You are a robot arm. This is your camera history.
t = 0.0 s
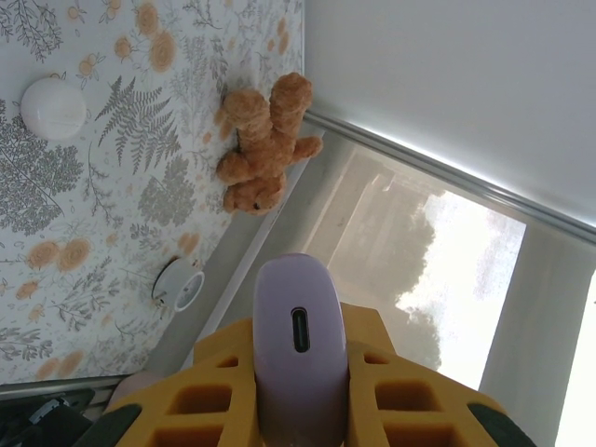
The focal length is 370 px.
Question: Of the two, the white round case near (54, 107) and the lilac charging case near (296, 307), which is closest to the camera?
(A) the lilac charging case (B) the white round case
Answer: (A) the lilac charging case

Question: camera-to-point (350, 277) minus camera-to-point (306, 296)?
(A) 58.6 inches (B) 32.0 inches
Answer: (B) 32.0 inches

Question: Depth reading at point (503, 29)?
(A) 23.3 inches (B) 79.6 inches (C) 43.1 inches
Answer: (A) 23.3 inches

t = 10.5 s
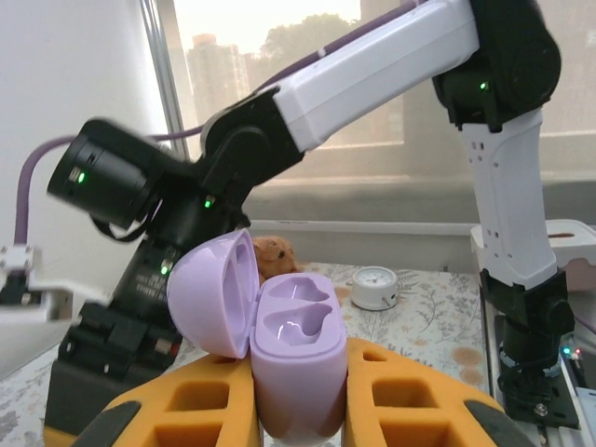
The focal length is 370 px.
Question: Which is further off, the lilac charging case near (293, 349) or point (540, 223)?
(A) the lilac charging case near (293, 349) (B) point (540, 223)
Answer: (B) point (540, 223)

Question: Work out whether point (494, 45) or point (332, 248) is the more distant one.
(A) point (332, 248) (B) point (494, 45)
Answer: (A) point (332, 248)

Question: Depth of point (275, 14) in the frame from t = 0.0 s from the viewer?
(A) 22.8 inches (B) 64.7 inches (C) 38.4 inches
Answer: (A) 22.8 inches

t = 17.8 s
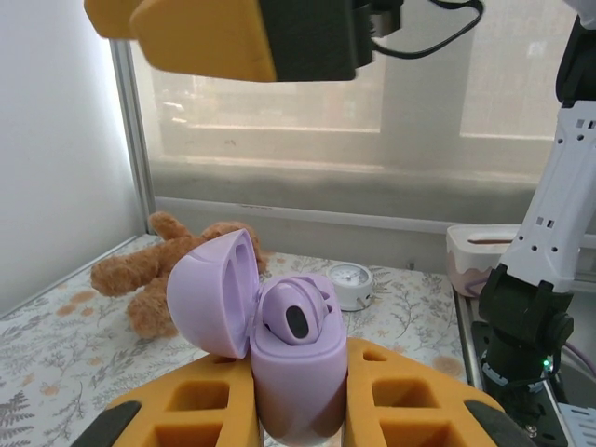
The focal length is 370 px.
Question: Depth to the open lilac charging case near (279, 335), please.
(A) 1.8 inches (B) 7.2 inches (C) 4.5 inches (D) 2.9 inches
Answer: (D) 2.9 inches

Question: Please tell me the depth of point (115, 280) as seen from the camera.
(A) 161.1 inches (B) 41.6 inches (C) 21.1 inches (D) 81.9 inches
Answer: (C) 21.1 inches

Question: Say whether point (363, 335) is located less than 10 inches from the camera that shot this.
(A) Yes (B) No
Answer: (B) No

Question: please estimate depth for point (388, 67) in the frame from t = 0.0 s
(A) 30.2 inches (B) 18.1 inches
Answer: (A) 30.2 inches

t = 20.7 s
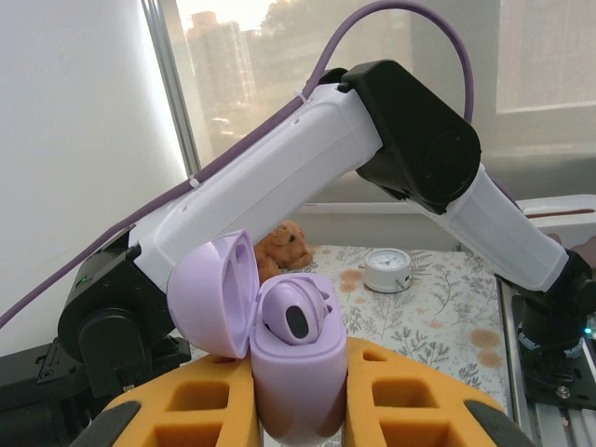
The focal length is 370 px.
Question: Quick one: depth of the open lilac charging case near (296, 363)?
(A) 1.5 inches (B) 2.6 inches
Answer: (B) 2.6 inches

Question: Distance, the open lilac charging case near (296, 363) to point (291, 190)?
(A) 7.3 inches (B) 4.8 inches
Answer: (A) 7.3 inches

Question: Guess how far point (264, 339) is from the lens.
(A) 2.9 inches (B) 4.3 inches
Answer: (A) 2.9 inches

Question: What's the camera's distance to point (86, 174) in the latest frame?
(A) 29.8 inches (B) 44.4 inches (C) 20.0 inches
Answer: (A) 29.8 inches

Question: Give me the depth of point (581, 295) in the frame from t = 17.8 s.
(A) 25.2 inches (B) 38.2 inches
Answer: (A) 25.2 inches

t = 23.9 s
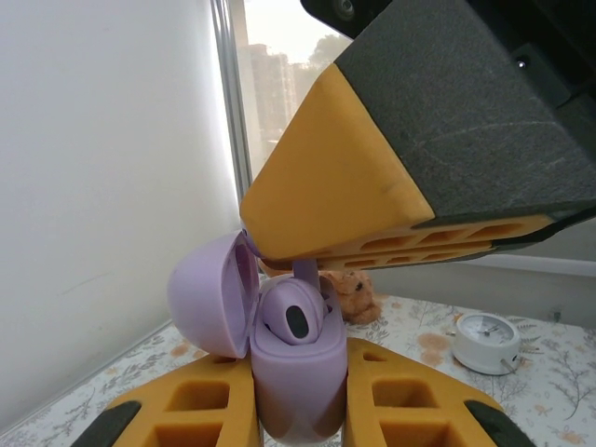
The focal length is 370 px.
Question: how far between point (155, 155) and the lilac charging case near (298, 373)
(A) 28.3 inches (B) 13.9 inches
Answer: (A) 28.3 inches

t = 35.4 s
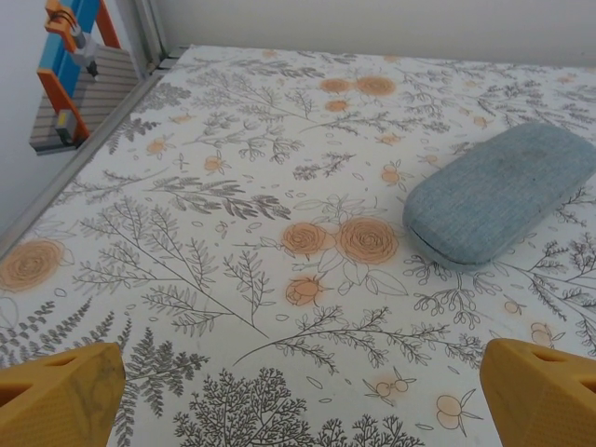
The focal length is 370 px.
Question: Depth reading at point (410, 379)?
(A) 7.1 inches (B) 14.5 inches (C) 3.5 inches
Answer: (A) 7.1 inches

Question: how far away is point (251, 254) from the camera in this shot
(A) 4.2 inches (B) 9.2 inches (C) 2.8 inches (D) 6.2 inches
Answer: (B) 9.2 inches

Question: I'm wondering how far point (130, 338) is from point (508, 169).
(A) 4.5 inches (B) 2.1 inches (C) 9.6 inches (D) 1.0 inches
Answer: (C) 9.6 inches

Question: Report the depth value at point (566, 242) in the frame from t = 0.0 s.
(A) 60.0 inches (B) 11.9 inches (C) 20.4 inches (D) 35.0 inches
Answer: (D) 35.0 inches

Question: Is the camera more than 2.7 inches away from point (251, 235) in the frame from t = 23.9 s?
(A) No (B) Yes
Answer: (B) Yes

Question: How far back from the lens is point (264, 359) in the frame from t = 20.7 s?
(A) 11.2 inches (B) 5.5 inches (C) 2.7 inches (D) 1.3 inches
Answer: (C) 2.7 inches

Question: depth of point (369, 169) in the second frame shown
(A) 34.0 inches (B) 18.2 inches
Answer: (A) 34.0 inches

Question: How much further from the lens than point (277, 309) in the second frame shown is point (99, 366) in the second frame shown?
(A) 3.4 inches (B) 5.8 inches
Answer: (B) 5.8 inches

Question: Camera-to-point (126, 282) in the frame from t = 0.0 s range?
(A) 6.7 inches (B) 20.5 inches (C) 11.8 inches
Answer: (B) 20.5 inches

